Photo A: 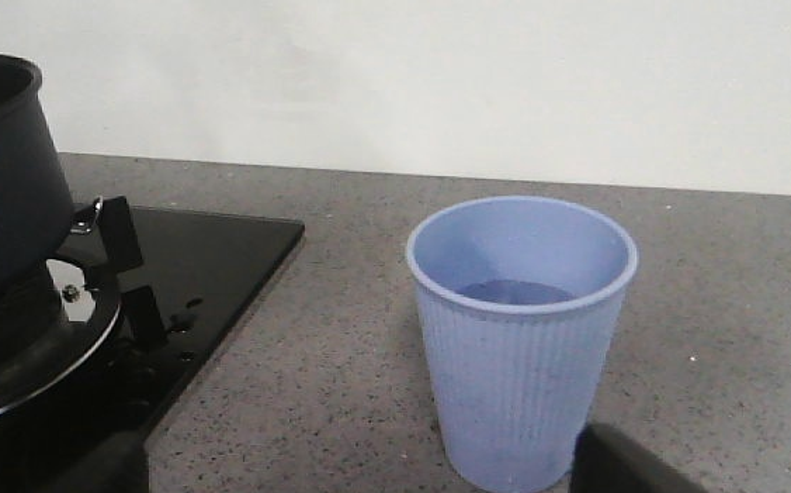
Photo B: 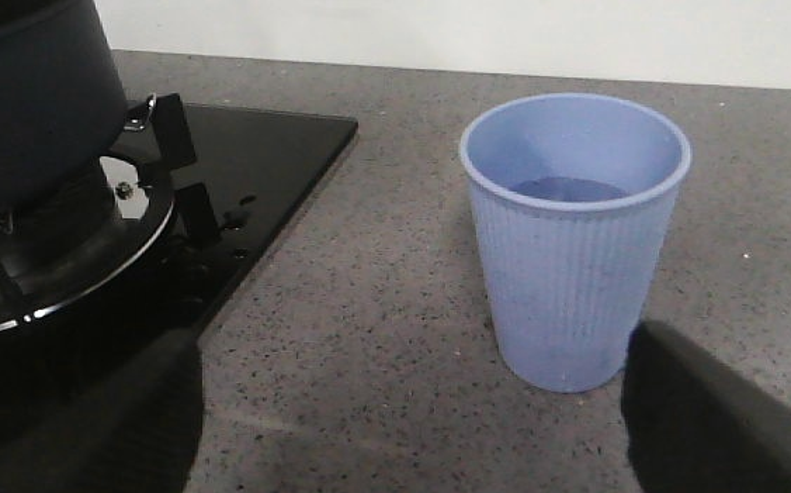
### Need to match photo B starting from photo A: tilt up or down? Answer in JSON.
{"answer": "down"}

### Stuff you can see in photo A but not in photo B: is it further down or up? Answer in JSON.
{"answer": "up"}

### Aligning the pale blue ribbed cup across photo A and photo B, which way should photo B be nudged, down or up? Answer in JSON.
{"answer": "down"}

